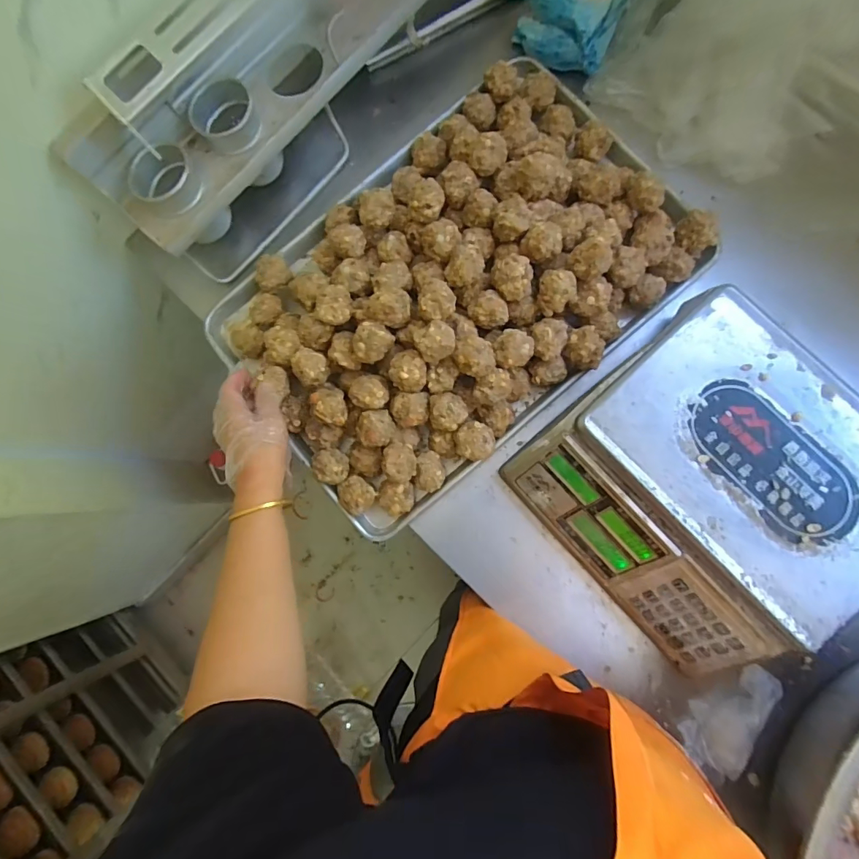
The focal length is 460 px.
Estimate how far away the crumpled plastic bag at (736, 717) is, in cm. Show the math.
Opposite edges: (768, 671), (712, 781)
Physical size ~ 14.4 cm
Apparent size = sqrt((768 - 712)**2 + (781 - 671)**2) = 123 px
Distance from the camera = focal length * physical size / apparent size = 460 * 14.4 / 123 = 53.9 cm
